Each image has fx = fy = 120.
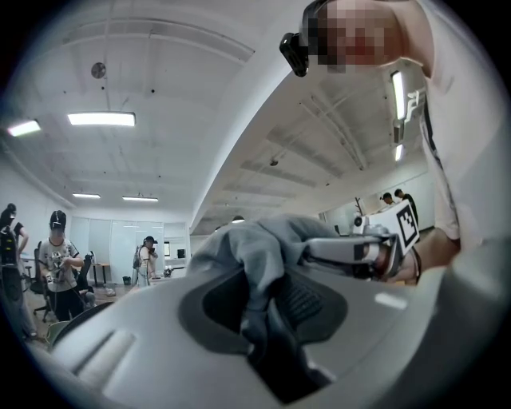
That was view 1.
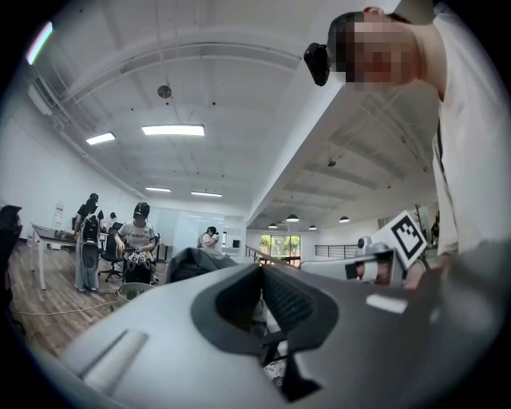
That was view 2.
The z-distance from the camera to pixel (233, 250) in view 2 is 6.09 meters.
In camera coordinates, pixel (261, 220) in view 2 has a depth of 7.56 meters.
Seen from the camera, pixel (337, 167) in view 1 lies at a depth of 4.64 meters.
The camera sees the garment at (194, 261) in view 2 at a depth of 0.23 meters.
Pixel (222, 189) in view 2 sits 5.80 meters from the camera.
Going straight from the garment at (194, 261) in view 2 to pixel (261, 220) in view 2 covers 7.39 meters.
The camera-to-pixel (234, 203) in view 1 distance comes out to 6.22 meters.
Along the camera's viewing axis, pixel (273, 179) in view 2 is 2.05 meters out.
